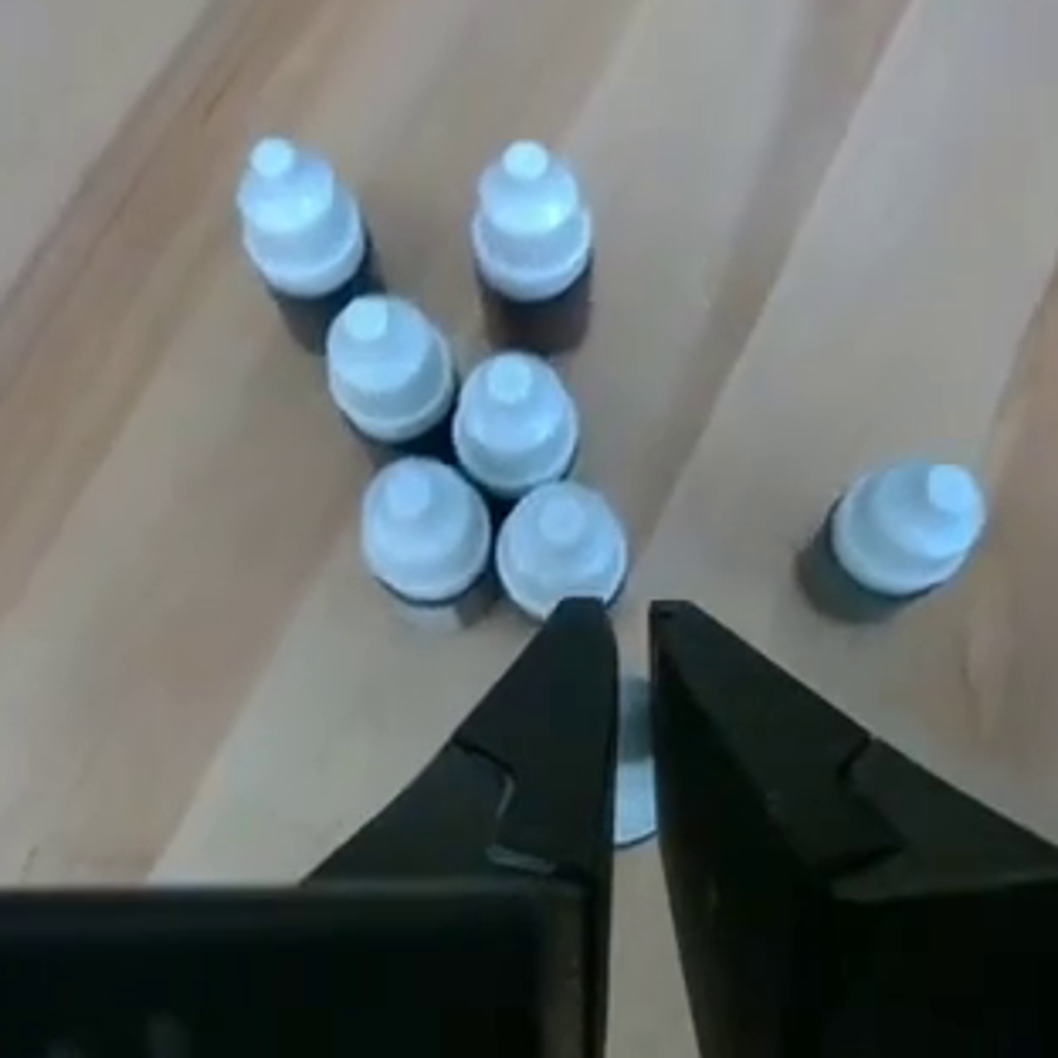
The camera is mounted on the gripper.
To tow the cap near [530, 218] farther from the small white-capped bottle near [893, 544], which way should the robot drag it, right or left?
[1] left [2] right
1
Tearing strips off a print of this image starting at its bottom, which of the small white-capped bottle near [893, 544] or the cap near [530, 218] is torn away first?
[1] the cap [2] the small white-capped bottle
2
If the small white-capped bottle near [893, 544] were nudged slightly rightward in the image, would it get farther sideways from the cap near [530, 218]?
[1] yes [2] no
1
